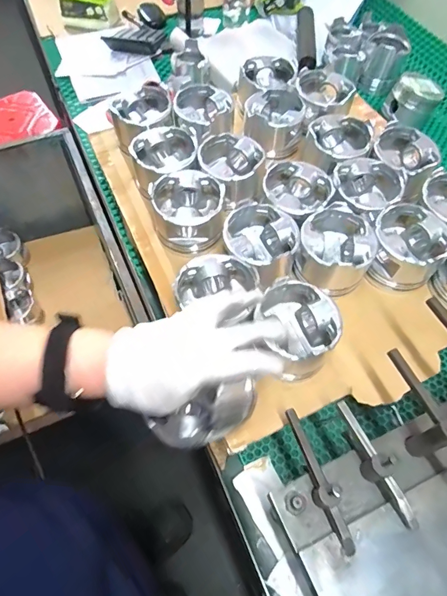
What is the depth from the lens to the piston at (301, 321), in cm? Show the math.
Edges: (276, 283), (318, 370)
Actual size across the line of sight: about 12.0 cm
Size in the image = sqrt((318 - 276)^2 + (370 - 283)^2) = 97 px
Focal length: about 390 px
Depth = focal length * actual size / size in the image = 390 * 12.0 / 97 = 48.2 cm
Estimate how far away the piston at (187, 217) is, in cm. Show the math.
Edges: (186, 169), (186, 254)
Actual size across the line of sight: about 12.4 cm
Size in the image = 254 - 169 = 85 px
Depth = focal length * actual size / size in the image = 390 * 12.4 / 85 = 56.9 cm
